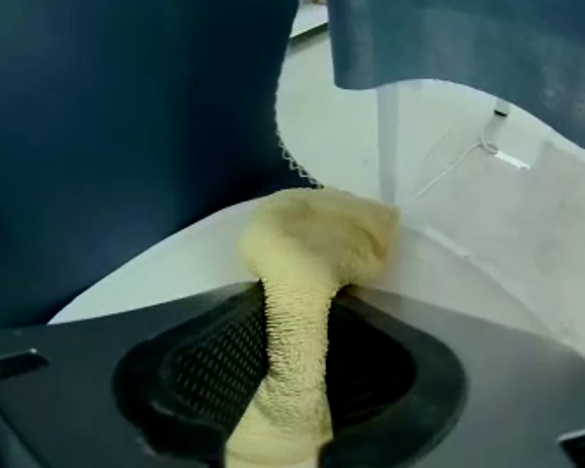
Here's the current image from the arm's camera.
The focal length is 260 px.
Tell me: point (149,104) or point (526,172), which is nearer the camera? point (149,104)
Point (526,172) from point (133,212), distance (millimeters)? approx. 884 mm
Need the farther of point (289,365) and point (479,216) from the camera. point (479,216)
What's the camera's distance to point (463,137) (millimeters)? approx. 700 mm
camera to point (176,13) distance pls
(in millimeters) approx. 95 mm
